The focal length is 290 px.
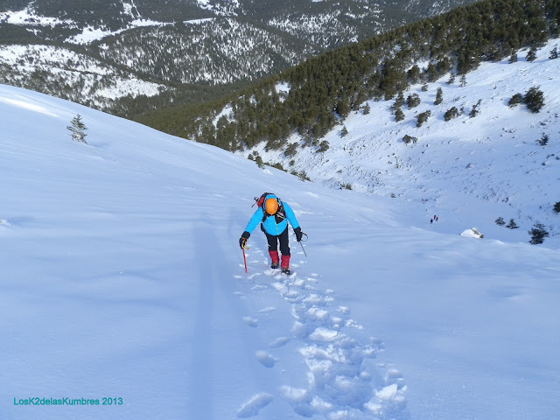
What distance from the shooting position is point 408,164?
2497 cm

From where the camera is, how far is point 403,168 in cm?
2497

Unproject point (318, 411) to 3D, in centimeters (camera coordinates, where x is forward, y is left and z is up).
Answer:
(195, -27, -137)

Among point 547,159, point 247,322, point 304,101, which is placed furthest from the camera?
point 304,101

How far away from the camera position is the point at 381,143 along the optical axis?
28.4 metres

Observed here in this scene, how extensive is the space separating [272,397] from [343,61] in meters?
46.4

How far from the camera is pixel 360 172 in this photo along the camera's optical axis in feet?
86.4

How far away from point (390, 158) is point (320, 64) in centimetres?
2596

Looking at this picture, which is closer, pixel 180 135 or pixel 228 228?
pixel 228 228

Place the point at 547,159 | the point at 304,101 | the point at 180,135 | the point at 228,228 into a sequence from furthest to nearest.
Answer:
the point at 180,135
the point at 304,101
the point at 547,159
the point at 228,228

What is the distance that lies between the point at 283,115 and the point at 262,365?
41.8 meters

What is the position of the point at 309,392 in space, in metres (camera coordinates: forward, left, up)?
(2.12, -0.22, -1.35)

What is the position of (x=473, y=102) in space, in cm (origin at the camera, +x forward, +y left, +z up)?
(2611, -1768, 978)

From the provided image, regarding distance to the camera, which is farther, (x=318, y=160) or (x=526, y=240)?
(x=318, y=160)

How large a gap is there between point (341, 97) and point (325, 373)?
3965 centimetres

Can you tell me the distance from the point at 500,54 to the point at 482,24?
6.98m

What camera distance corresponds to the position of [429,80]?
3297cm

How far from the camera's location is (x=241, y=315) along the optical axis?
10.0 feet

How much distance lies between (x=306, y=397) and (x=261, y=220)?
2.75m

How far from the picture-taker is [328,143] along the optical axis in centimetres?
3269

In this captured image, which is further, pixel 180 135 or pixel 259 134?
pixel 180 135

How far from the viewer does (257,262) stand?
16.5 ft

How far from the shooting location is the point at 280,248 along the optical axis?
4598mm
